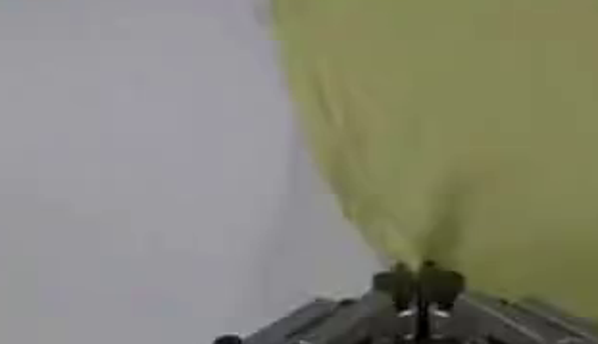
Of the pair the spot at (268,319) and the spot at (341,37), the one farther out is the spot at (341,37).
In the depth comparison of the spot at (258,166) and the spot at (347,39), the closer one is the spot at (258,166).
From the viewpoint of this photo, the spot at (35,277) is 323 mm away.
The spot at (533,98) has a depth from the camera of 382 mm.
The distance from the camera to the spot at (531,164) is 335 mm.
